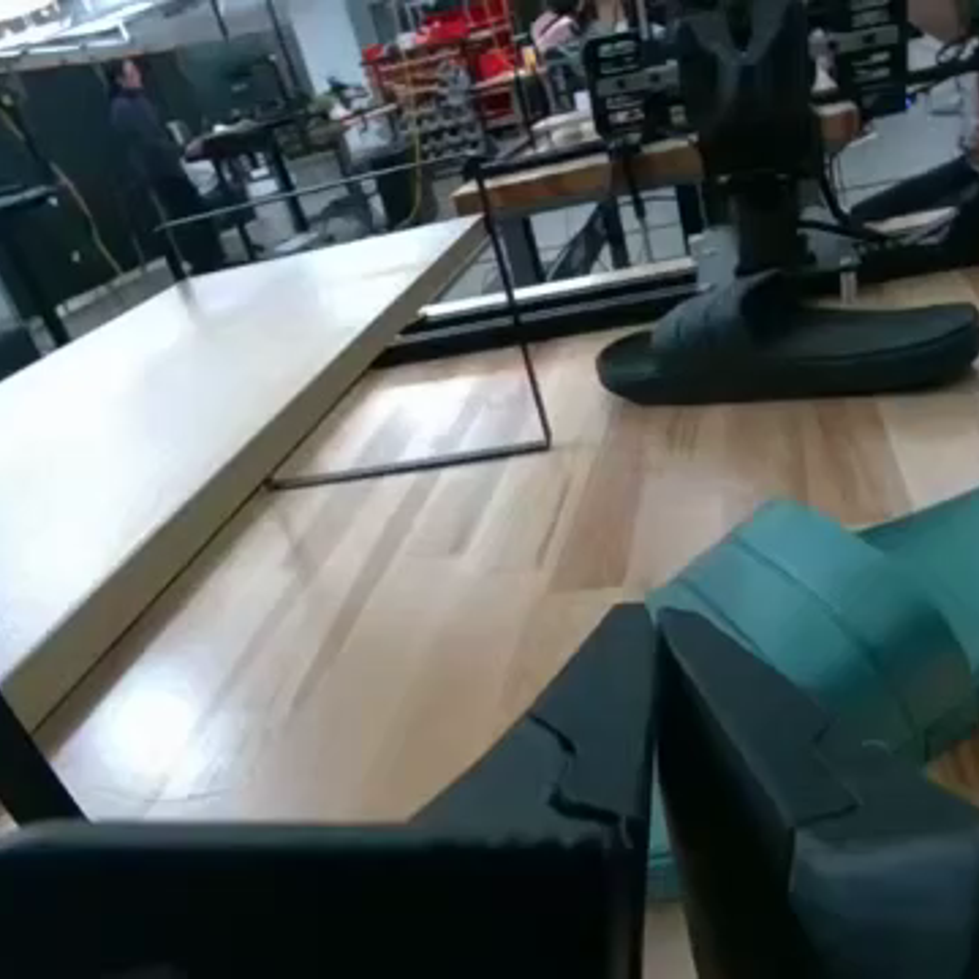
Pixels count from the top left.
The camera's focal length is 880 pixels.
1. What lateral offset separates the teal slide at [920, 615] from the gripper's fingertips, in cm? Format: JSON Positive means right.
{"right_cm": 9.1}
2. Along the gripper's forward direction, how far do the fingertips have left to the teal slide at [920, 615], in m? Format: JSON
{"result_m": 0.142}
